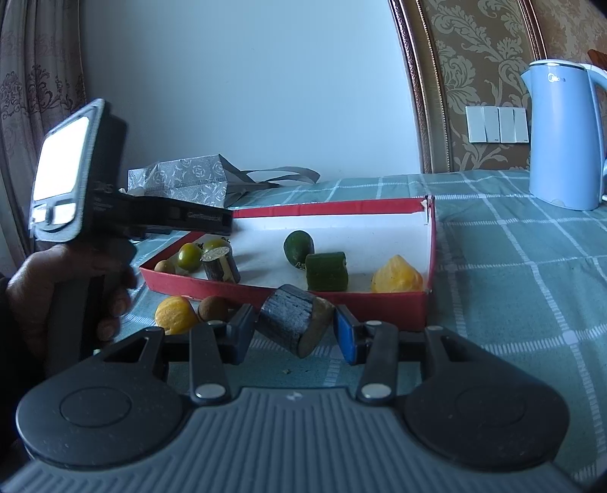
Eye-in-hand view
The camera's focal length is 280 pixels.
Of the worktop @ (531, 284) and the rounded dark green fruit @ (299, 247), the camera is closer to the worktop.
The bumpy yellow segment @ (397, 280) and the knobbly yellow fruit @ (176, 314) differ in depth, and the closer of them is the bumpy yellow segment.
Out of the spot at pixel (211, 270) and the small round brown fruit @ (213, 308), the one further from the camera is the spot at pixel (211, 270).
